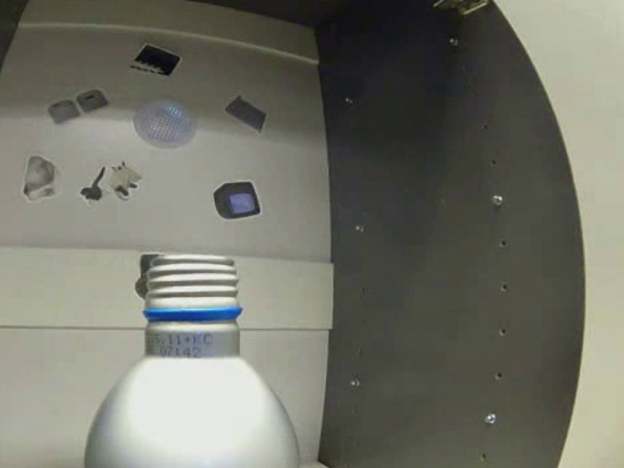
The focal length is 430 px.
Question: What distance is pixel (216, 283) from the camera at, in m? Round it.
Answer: Its depth is about 0.11 m.

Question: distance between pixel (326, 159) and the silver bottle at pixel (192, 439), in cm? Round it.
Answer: Close to 41 cm.

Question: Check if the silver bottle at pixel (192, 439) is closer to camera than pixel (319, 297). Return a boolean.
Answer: True

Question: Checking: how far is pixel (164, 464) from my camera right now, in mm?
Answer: I'd say 75 mm.

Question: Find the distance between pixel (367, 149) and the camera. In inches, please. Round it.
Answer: That's 16 in.

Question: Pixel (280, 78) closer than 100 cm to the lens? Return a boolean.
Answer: True

